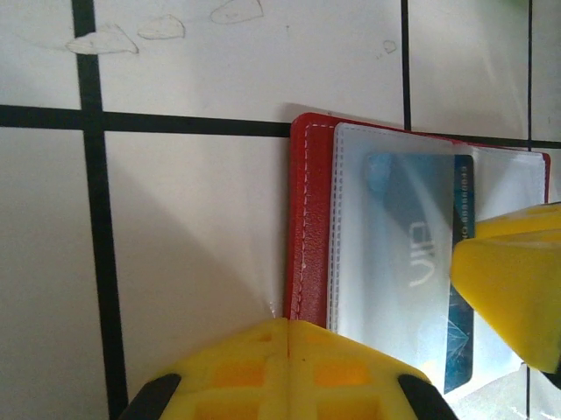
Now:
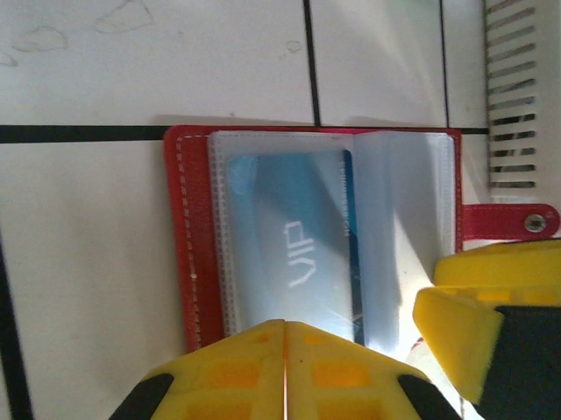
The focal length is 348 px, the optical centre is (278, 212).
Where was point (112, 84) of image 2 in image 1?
[223, 76]
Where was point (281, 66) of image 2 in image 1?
[378, 66]
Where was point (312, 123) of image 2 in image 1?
[403, 128]
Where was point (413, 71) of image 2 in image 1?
[499, 78]
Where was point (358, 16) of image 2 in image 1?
[451, 17]
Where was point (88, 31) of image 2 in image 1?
[204, 21]
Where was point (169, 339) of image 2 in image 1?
hidden
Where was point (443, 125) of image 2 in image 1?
[526, 137]
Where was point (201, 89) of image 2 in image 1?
[303, 86]
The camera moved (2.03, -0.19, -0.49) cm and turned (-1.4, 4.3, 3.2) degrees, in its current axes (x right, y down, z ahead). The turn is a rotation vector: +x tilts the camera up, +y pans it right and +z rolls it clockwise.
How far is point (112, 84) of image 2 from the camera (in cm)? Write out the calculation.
Same point in image 1: (223, 76)
Lens distortion: small
Without the rotation = (223, 76) rotated by (1.4, -4.3, -3.2) degrees = (187, 68)
Parallax in x = 187 - 112 = 75 px
Pixels from centre = 187 - 278 = -91 px
Depth = (focal length × move right - pixels from centre × move ahead) / parallax = (348 × 2.03 - (-91) × (-0.49)) / 75 = (706.44 - 44.59) / 75 = 661.85 / 75 = 8.8 cm
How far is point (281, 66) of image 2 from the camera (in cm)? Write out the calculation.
Same point in image 1: (378, 66)
Lens distortion: small
Without the rotation = (378, 66) rotated by (1.4, -4.3, -3.2) degrees = (343, 54)
Parallax in x = 343 - 281 = 62 px
Pixels from centre = 343 - 278 = 65 px
Depth = (focal length × move right - pixels from centre × move ahead) / parallax = (348 × 2.03 - 65 × (-0.49)) / 62 = (706.44 - (-31.85)) / 62 = 738.29 / 62 = 11.9 cm
